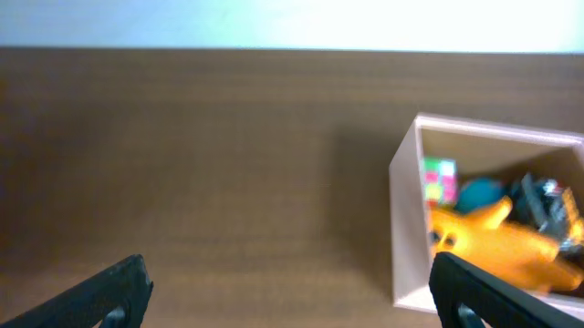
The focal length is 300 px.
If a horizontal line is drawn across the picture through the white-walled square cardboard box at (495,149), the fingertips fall below it.
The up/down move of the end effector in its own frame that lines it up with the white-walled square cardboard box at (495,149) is 6.8 centimetres down.
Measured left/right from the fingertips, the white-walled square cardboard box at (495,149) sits 24.4 centimetres to the right.
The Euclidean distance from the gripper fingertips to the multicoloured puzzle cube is 31.9 centimetres.
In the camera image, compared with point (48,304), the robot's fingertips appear higher.
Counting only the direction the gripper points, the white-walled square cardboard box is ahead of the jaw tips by 25.7 centimetres.
